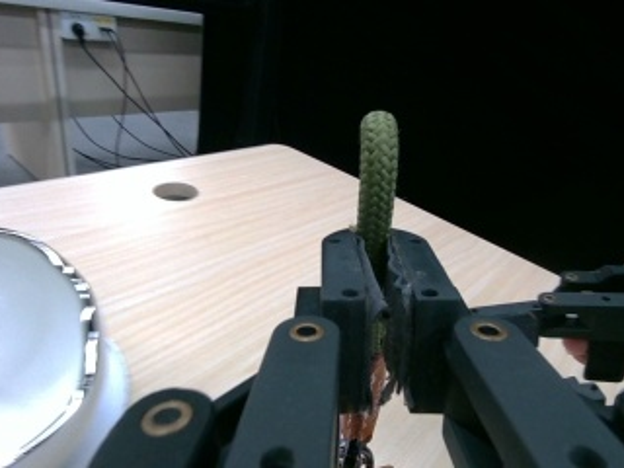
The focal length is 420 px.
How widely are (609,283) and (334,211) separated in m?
0.35

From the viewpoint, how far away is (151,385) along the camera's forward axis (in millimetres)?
267

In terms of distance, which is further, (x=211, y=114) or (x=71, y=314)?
(x=211, y=114)

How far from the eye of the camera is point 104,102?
159.0 cm

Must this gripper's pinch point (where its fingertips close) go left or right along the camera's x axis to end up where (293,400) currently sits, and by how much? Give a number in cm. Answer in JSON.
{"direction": "left", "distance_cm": 1.9}

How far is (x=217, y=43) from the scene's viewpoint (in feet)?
4.33

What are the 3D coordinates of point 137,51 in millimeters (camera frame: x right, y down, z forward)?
(-634, -665, 1576)

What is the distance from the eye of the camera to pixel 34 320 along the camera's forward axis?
22.8cm

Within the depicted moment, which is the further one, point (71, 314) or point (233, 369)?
point (233, 369)

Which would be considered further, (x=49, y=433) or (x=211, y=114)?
(x=211, y=114)

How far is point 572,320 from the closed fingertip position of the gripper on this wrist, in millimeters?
134

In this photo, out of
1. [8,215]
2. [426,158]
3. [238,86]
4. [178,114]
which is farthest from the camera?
[178,114]

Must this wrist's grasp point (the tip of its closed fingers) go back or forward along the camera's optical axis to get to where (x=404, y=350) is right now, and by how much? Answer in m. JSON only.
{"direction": "back", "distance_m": 0.032}

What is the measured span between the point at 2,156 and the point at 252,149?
1.79 m

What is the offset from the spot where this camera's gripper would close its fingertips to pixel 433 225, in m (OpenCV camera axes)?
(0.140, -0.019, 0.421)

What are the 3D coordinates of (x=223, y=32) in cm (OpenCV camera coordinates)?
(-26.9, -61.7, 130.6)

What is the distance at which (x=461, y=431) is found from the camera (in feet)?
0.23

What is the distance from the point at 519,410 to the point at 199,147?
1.55 meters

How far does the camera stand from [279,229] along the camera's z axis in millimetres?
465

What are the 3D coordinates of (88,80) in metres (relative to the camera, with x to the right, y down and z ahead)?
(-0.776, -0.534, 1.515)

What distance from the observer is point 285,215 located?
494mm

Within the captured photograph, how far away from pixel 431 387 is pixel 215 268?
1.066ft

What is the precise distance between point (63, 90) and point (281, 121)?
0.75m

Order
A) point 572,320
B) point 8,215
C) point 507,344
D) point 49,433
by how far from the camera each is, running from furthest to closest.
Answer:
1. point 8,215
2. point 572,320
3. point 49,433
4. point 507,344

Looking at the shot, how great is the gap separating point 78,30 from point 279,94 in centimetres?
68.7

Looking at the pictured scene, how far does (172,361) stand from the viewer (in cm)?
28.5

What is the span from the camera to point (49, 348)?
232 mm
